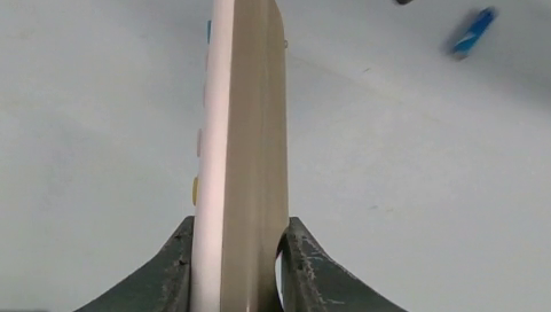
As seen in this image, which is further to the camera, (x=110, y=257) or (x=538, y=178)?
(x=538, y=178)

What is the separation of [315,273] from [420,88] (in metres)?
0.289

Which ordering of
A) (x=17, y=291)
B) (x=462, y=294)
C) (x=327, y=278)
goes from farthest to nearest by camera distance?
(x=462, y=294) > (x=17, y=291) > (x=327, y=278)

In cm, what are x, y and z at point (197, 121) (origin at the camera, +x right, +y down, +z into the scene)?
(-5.5, -2.4, 34.6)

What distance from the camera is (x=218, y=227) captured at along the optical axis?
10.9 centimetres

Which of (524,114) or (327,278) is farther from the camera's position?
(524,114)

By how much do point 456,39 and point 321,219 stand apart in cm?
16.6

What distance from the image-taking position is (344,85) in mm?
358

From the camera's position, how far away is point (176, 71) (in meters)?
0.349

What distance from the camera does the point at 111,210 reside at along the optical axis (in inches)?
13.17

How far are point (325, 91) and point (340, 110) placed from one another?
0.018 metres

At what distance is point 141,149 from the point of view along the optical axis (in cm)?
34.1

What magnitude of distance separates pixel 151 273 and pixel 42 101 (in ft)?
0.930

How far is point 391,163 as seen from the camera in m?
0.355

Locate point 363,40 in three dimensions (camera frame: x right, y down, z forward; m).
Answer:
(0.063, -0.083, 0.363)

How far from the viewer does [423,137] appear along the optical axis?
1.178 ft

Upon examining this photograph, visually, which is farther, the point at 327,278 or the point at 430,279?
the point at 430,279

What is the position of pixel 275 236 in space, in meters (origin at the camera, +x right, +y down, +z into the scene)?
(0.000, 0.020, 0.124)

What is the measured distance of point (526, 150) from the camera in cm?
36.5

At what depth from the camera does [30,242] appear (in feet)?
1.075

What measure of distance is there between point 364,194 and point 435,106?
0.083 m

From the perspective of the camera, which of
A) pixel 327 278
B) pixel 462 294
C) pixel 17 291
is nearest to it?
pixel 327 278

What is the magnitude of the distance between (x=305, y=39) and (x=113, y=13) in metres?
0.139
